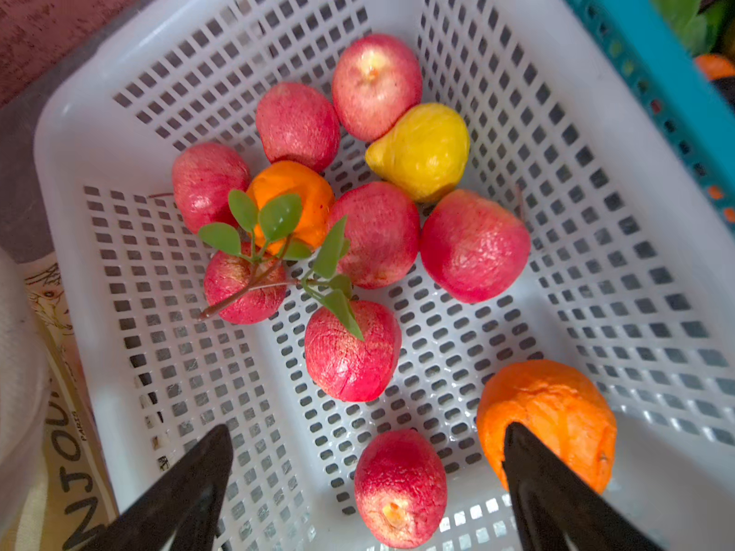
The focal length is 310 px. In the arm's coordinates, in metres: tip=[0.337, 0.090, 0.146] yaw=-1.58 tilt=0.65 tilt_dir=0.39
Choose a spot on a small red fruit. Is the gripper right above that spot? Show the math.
Small red fruit: at (352, 366)
Where the gripper would land: (413, 366)
Gap right in the picture ~ -0.026 m
Gap up in the picture ~ 0.009 m
Picture right, in the arm's axes = (cos(yaw), sin(yaw)) = (cos(-1.58), sin(-1.58)) = (-0.009, -1.000)
Picture up, in the arm's axes = (-sin(yaw), cos(yaw)) = (1.000, -0.009)
Move = gap right * picture right + gap up * picture up = -0.026 * (-0.009, -1.000) + 0.009 * (1.000, -0.009) = (0.009, 0.026) m
Goal = tip + move = (0.337, 0.090) + (0.009, 0.026) = (0.346, 0.116) m
Length of the move = sqrt(0.009**2 + 0.026**2) = 0.028 m
Lined up (within 0.02 m)? 0.028 >= 0.02, so no
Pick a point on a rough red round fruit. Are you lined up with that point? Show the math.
Rough red round fruit: at (474, 238)
Where the gripper would land: (413, 366)
Gap right in the picture ~ 0.040 m
Gap up in the picture ~ 0.071 m
Picture right, in the arm's axes = (cos(yaw), sin(yaw)) = (cos(-1.58), sin(-1.58)) = (-0.009, -1.000)
Picture up, in the arm's axes = (-sin(yaw), cos(yaw)) = (1.000, -0.009)
Move = gap right * picture right + gap up * picture up = 0.040 * (-0.009, -1.000) + 0.071 * (1.000, -0.009) = (0.071, -0.041) m
Goal = tip + move = (0.337, 0.090) + (0.071, -0.041) = (0.408, 0.049) m
Length of the move = sqrt(0.071**2 + (-0.041)**2) = 0.082 m
Lined up (within 0.02 m)? 0.082 >= 0.02, so no
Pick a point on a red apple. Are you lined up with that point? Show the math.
Red apple: at (376, 79)
Where the gripper would land: (413, 366)
Gap right in the picture ~ -0.012 m
Gap up in the picture ~ 0.168 m
Picture right, in the arm's axes = (cos(yaw), sin(yaw)) = (cos(-1.58), sin(-1.58)) = (-0.009, -1.000)
Picture up, in the arm's axes = (-sin(yaw), cos(yaw)) = (1.000, -0.009)
Move = gap right * picture right + gap up * picture up = -0.012 * (-0.009, -1.000) + 0.168 * (1.000, -0.009) = (0.168, 0.010) m
Goal = tip + move = (0.337, 0.090) + (0.168, 0.010) = (0.505, 0.100) m
Length of the move = sqrt(0.168**2 + 0.010**2) = 0.168 m
Lined up (within 0.02 m)? 0.168 >= 0.02, so no
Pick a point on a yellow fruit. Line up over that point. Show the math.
Yellow fruit: at (419, 155)
Where the gripper would land: (413, 366)
Gap right in the picture ~ 0.013 m
Gap up in the picture ~ 0.120 m
Picture right, in the arm's axes = (cos(yaw), sin(yaw)) = (cos(-1.58), sin(-1.58)) = (-0.009, -1.000)
Picture up, in the arm's axes = (-sin(yaw), cos(yaw)) = (1.000, -0.009)
Move = gap right * picture right + gap up * picture up = 0.013 * (-0.009, -1.000) + 0.120 * (1.000, -0.009) = (0.120, -0.014) m
Goal = tip + move = (0.337, 0.090) + (0.120, -0.014) = (0.457, 0.076) m
Length of the move = sqrt(0.120**2 + (-0.014)**2) = 0.121 m
Lined up to begin with (within 0.02 m)? 0.121 >= 0.02, so no
